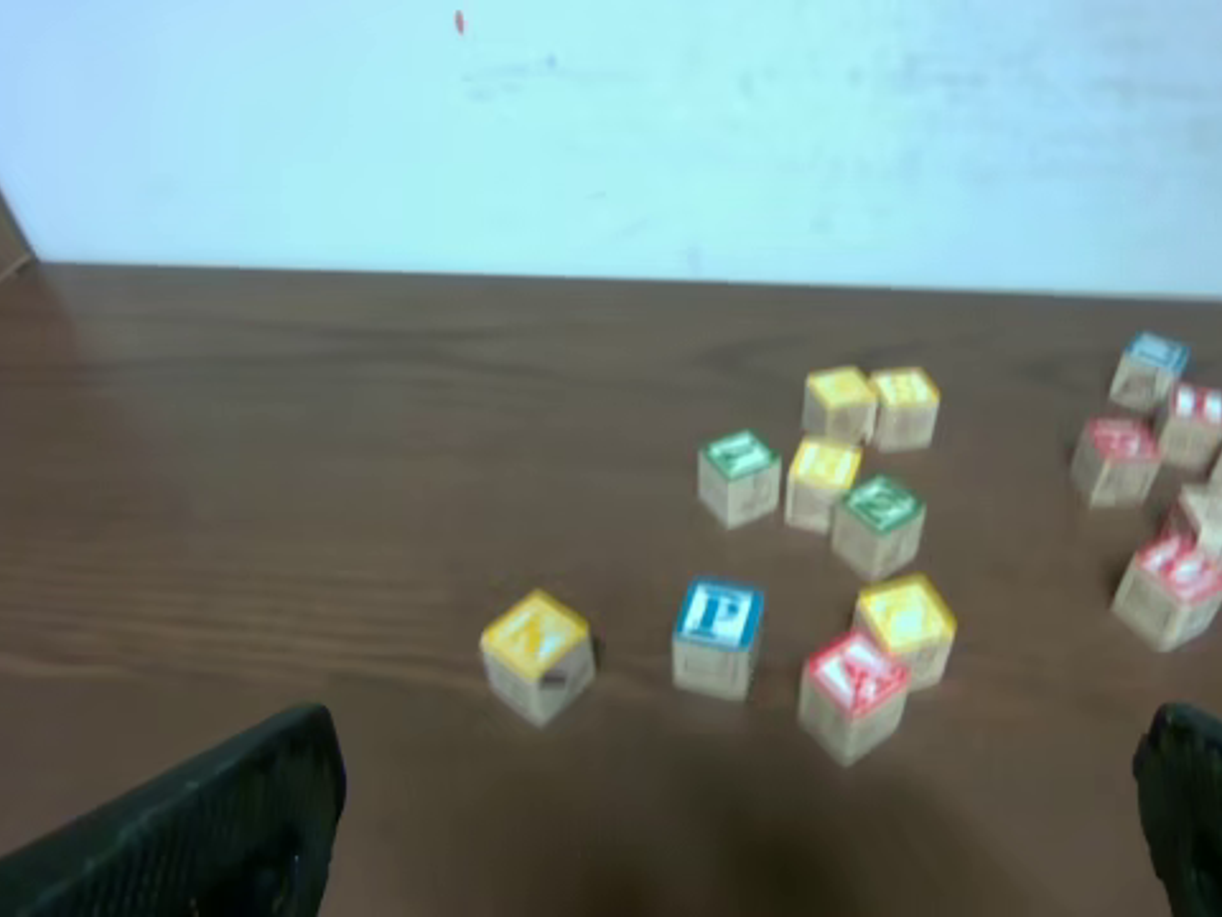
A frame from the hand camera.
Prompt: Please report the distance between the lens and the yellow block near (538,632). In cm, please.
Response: Approx. 31 cm.

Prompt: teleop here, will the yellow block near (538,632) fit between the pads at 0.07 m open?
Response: Yep.

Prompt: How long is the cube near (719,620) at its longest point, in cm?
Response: Approx. 4 cm.

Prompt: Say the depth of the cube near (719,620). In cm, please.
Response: Approx. 32 cm.

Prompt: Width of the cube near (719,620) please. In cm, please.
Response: Approx. 3 cm.

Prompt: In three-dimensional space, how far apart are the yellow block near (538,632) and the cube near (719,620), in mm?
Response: Approx. 68 mm.

